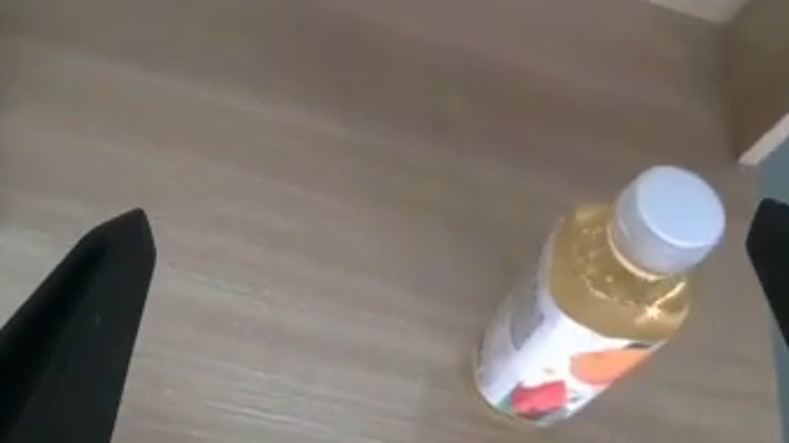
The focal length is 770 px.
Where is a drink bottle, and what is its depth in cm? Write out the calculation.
Location: (601, 308)
Endpoints: (541, 254), (666, 340)
Span in the image = √((666 - 541)² + (340 - 254)²) = 152 px
Actual span ≈ 6.5 cm
Depth = focal length × actual span / span in the image = 770 × 6.5 / 152 = 32.9 cm
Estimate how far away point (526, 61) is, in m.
0.580
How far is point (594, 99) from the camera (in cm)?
58.0
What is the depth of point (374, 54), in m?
0.545
